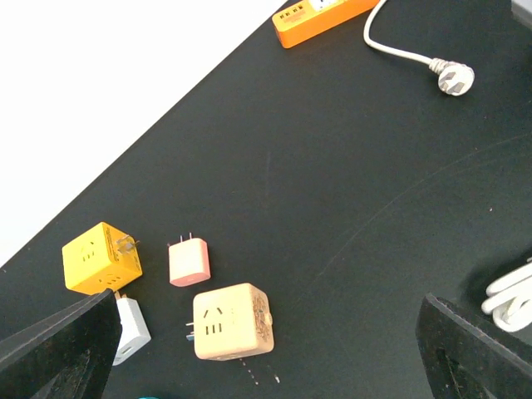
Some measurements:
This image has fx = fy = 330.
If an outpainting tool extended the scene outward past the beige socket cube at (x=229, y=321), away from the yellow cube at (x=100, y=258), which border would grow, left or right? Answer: right
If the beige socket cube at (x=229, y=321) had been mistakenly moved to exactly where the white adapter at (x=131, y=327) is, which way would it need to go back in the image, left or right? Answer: right
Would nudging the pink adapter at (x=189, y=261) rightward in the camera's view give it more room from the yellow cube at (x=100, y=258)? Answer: yes
